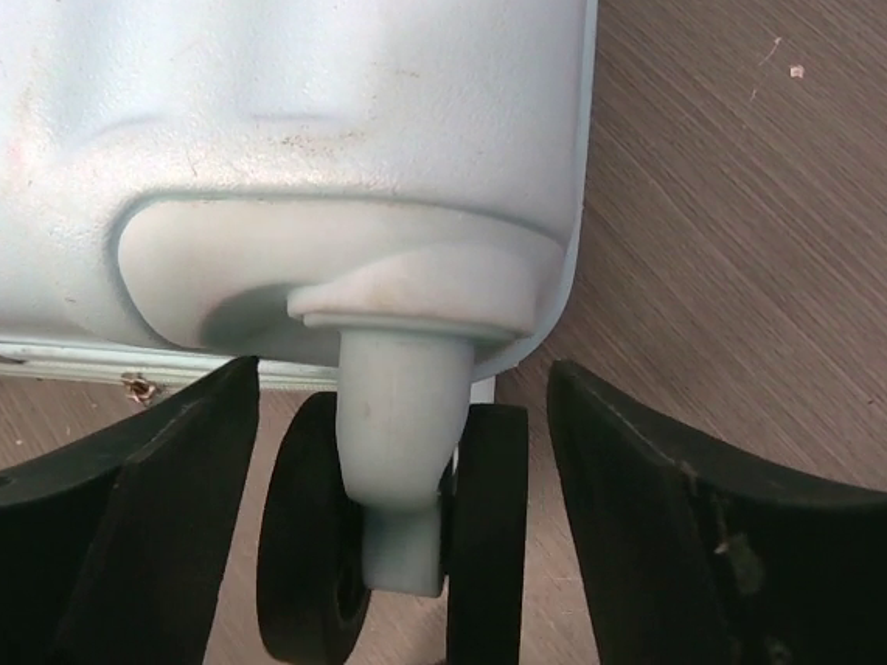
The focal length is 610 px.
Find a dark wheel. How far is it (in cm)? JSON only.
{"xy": [313, 595], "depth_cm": 11.8}
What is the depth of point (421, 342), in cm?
11.1
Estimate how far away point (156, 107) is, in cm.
10.8
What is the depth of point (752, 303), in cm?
30.0
